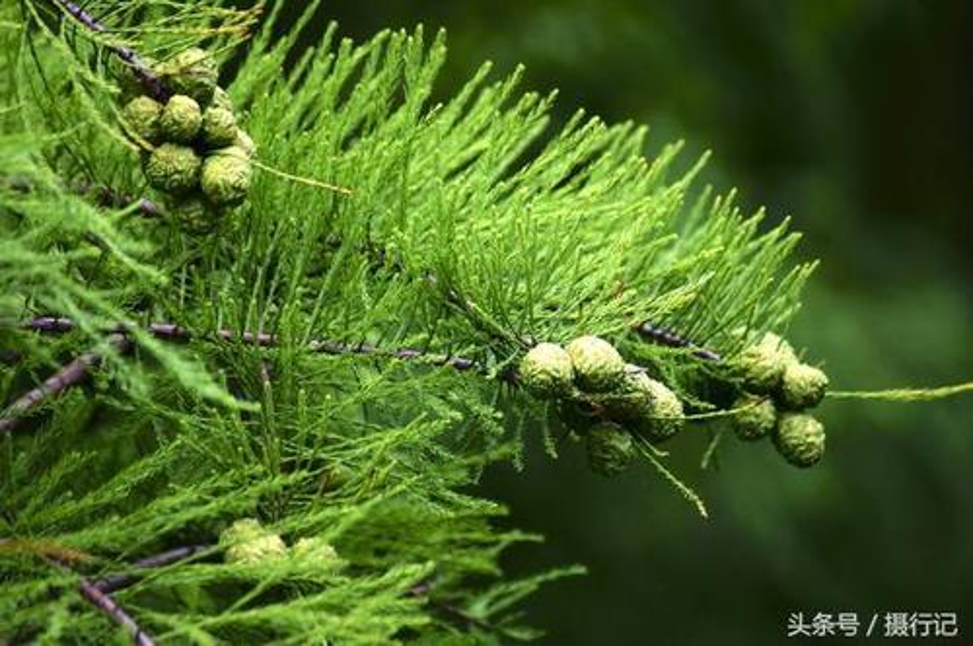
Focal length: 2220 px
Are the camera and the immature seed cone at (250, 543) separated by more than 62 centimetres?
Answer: yep
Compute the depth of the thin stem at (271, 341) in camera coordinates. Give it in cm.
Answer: The distance from the camera to the thin stem at (271, 341) is 89 centimetres.
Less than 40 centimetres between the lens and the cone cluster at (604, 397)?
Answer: nope
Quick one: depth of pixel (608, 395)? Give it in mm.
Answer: The estimated depth of pixel (608, 395) from the camera is 886 millimetres.
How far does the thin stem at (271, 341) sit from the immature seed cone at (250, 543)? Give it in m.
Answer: The 3D distance between the immature seed cone at (250, 543) and the thin stem at (271, 341) comes to 0.10 metres.
